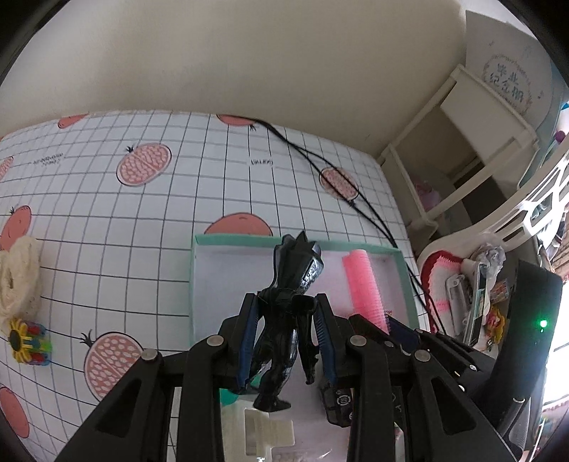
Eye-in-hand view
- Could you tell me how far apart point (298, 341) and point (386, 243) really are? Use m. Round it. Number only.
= 0.22
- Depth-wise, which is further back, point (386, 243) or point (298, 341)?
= point (386, 243)
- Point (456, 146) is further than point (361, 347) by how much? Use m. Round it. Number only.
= 0.32
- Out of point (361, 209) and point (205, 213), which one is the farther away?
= point (361, 209)
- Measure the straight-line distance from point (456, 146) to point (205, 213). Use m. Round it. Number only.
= 0.60
